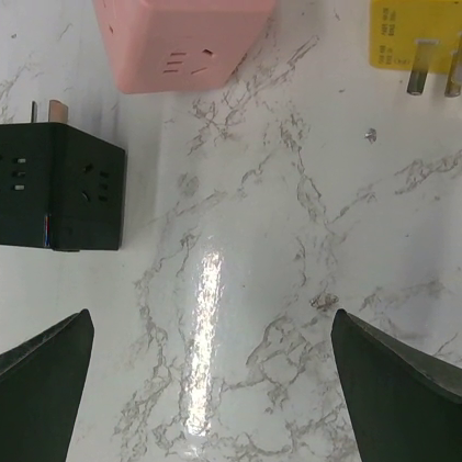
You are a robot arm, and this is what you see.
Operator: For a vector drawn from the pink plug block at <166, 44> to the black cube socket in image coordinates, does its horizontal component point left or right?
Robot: left
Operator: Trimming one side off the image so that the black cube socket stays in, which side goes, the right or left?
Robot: right
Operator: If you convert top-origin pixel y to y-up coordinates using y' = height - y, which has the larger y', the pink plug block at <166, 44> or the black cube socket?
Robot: the pink plug block
